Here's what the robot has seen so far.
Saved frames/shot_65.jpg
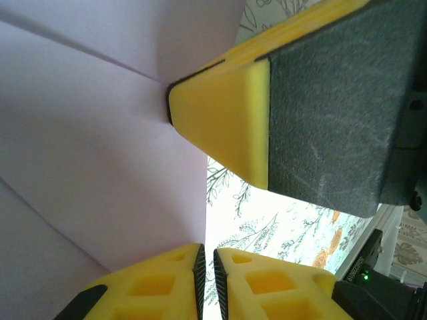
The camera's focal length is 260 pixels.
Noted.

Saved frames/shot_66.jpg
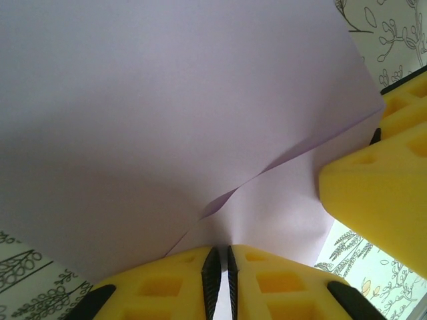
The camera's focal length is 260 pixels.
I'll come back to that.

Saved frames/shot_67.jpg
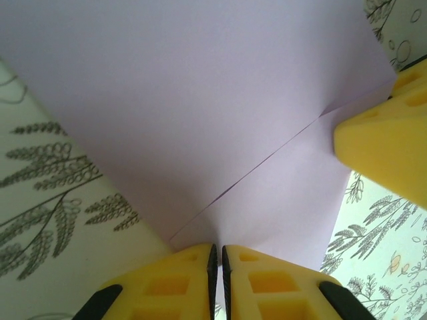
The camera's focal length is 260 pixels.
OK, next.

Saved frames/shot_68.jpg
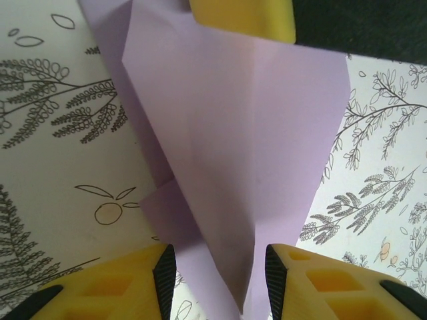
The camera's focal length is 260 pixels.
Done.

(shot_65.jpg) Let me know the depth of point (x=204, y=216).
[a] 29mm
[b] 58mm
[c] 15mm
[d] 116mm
d
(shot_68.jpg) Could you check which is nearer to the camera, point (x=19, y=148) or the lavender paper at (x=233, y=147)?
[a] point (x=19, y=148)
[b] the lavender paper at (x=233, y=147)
a
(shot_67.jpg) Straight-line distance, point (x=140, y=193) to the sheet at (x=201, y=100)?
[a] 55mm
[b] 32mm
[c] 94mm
b
